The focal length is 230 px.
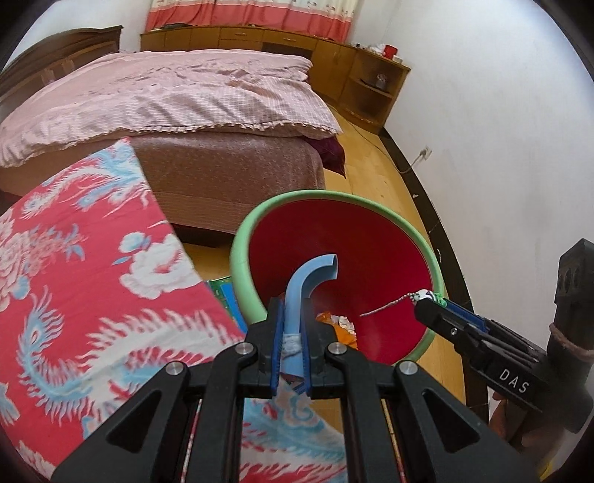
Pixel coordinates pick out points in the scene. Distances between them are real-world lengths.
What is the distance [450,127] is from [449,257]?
0.80 metres

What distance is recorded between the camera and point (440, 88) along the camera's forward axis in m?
1.05

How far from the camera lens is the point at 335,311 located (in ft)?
1.40

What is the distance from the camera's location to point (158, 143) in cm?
46.5

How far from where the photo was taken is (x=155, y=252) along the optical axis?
0.17 meters

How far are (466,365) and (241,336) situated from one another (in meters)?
1.10

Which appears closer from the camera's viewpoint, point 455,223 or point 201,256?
point 201,256

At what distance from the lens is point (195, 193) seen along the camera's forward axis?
0.57 meters

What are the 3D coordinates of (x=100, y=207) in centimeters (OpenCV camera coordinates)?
(-21.0, -4.1, 17.8)

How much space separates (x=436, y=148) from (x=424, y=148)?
14.1cm

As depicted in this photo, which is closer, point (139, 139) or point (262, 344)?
point (262, 344)

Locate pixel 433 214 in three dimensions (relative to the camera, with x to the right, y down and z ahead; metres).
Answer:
(0.831, -0.189, 1.173)

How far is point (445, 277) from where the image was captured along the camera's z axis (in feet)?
3.33

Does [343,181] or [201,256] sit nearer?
[201,256]

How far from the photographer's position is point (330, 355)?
0.07m

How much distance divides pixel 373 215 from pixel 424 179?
129.5 centimetres

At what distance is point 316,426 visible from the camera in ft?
0.38

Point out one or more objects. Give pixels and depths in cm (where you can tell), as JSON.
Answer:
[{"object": "pink cover", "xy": [167, 93], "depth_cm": 47.9}, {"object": "red flowered cloth", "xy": [74, 297]}]
